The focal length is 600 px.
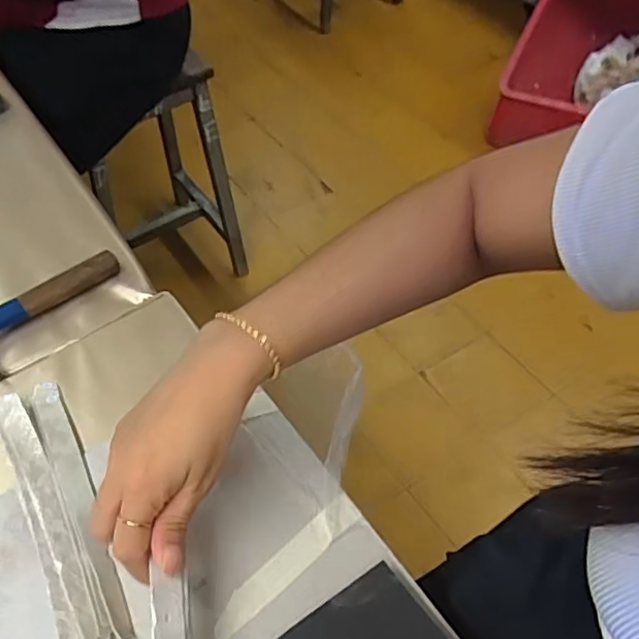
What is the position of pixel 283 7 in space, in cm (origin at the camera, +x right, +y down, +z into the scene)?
(-15.5, -103.8, 224.3)

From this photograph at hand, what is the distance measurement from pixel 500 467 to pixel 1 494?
41.51 inches

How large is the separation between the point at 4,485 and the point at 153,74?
0.85m

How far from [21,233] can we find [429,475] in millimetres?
939

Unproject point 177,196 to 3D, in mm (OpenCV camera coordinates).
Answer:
(-386, -311, 1594)

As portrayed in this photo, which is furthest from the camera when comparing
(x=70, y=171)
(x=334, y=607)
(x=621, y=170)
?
(x=70, y=171)

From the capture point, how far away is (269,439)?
16.94 inches

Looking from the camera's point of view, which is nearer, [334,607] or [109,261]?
[334,607]

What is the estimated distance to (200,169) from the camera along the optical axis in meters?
1.93

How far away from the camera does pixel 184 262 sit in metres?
1.47

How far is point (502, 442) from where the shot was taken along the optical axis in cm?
126.4

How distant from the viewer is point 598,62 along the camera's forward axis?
190.5cm

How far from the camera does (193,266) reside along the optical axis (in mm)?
1476

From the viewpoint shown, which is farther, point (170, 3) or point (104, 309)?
point (170, 3)

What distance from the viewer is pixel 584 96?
1801 millimetres

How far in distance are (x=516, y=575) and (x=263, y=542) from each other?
0.18 m

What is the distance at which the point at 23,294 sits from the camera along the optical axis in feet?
1.63

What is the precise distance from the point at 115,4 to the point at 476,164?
0.74 m

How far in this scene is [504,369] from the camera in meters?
1.37

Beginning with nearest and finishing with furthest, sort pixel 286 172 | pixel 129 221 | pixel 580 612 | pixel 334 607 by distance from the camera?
pixel 334 607, pixel 580 612, pixel 129 221, pixel 286 172

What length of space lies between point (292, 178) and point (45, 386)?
138.3 cm

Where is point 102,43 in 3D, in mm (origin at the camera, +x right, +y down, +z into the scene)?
(-338, -411, 943)

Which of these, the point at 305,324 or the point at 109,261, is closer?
the point at 305,324
